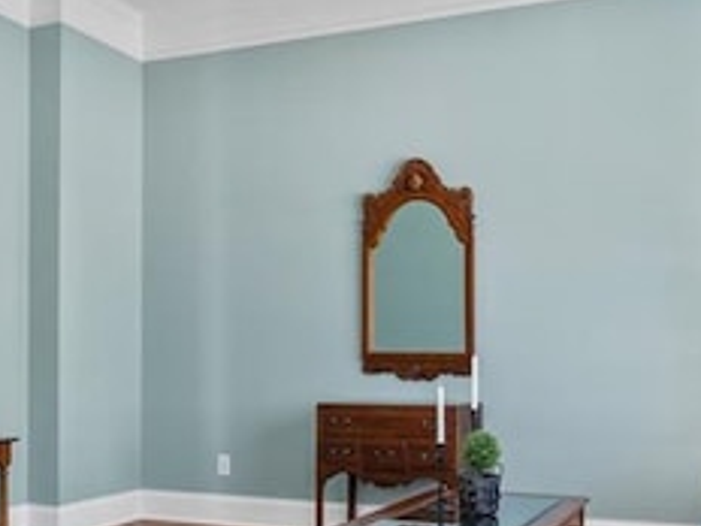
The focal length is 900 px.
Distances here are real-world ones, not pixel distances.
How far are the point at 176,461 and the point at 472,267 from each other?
6.74 feet

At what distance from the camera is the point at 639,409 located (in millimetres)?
4135

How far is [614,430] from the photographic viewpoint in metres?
4.18

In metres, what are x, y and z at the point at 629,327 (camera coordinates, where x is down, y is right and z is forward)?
(0.32, 1.33, 4.20)

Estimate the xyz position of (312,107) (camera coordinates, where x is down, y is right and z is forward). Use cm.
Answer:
(-82, -19, 503)

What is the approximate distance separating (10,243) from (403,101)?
2140 mm

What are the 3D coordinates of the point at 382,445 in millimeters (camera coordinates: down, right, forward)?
(909, 162, 4370)

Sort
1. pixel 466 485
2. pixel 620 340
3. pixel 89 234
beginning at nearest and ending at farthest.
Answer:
pixel 466 485 < pixel 620 340 < pixel 89 234

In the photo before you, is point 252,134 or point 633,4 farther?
point 252,134

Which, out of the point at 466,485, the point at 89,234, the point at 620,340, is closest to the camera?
the point at 466,485

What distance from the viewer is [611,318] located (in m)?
4.24

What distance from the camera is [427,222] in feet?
15.3

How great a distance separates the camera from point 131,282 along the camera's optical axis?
5.30 meters

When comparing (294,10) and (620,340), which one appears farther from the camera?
(294,10)

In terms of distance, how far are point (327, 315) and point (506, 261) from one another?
1.02 meters

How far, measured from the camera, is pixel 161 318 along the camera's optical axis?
5.31 metres

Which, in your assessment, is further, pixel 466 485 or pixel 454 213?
pixel 454 213

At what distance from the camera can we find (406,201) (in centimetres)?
471

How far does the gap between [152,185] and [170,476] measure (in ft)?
5.53

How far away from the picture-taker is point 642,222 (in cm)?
423

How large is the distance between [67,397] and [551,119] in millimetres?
2846

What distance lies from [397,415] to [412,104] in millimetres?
1613

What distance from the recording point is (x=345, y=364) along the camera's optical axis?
4793 millimetres
